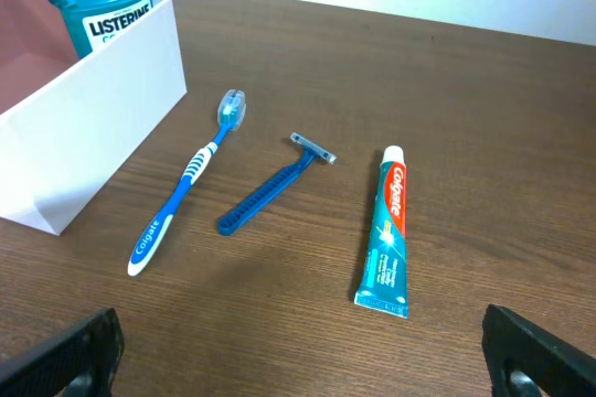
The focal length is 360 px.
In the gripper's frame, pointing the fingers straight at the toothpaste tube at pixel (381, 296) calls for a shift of 56 mm right and 82 mm down.
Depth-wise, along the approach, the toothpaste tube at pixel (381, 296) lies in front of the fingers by 111 mm.
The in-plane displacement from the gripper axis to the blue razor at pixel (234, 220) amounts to 45 mm left and 54 mm down.
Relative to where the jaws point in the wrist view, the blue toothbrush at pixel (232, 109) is 8 mm up.
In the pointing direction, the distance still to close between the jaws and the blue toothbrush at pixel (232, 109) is 258 mm.
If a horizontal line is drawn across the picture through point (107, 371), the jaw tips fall above it.
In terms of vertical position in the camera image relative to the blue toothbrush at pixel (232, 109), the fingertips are further down.
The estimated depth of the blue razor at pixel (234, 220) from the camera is 265 mm.
